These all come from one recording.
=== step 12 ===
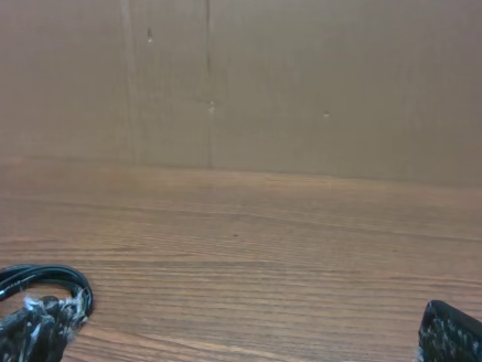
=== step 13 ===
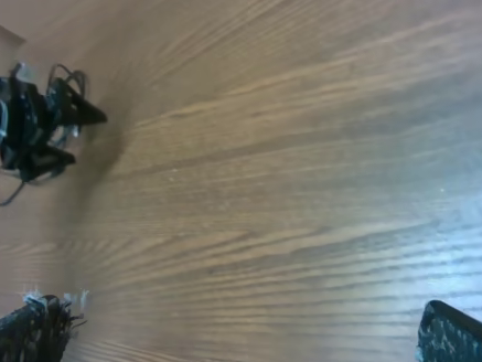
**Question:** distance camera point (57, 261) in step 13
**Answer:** 541mm

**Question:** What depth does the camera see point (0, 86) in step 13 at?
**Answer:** 443mm

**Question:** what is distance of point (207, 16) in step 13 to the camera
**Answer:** 481mm

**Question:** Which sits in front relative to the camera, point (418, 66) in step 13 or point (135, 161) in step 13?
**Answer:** Point (418, 66) in step 13

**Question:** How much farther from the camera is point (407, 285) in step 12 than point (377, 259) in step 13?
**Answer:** 110mm

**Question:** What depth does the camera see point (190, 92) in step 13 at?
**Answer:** 457mm

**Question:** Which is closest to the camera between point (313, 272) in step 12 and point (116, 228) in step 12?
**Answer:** Point (313, 272) in step 12

